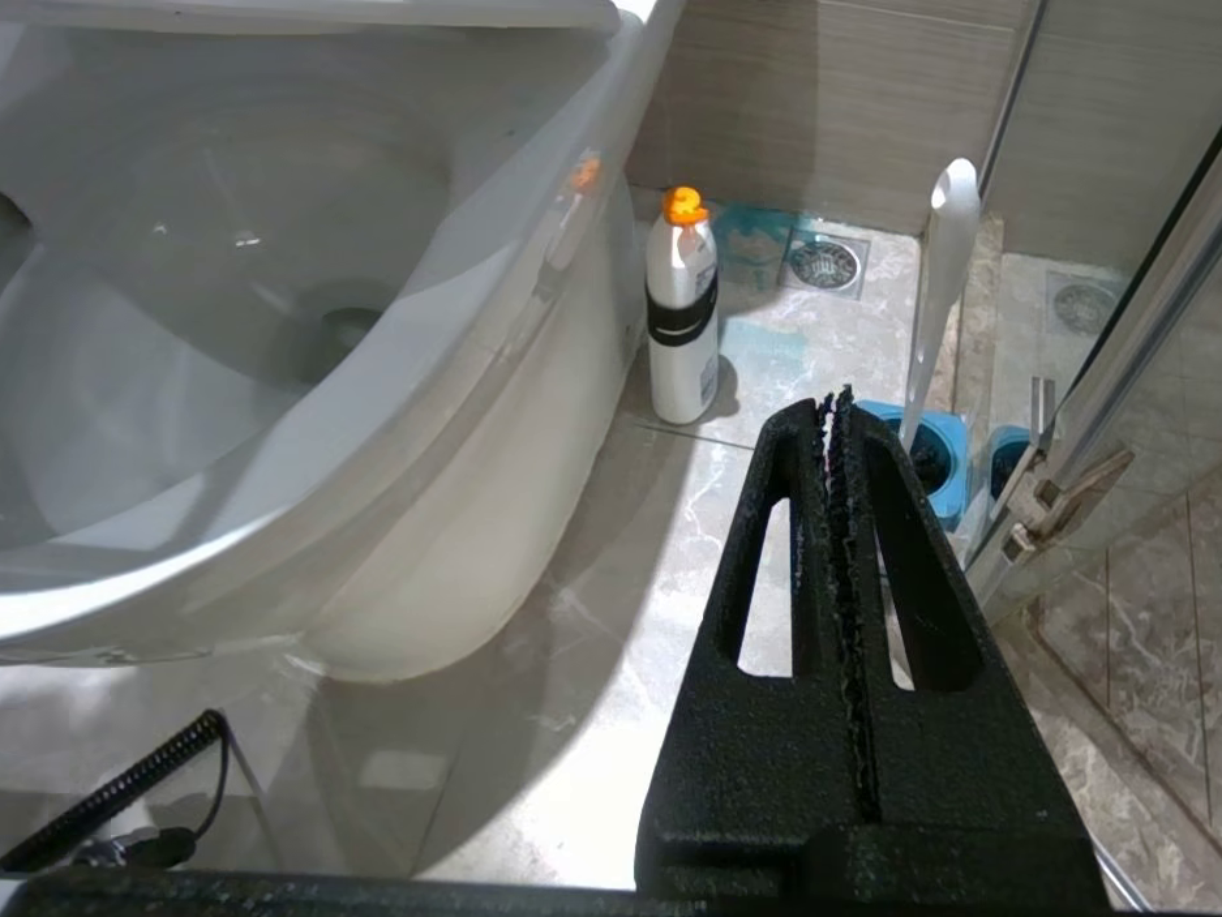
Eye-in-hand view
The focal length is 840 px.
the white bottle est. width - 5.8cm
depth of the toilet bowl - 55.5cm
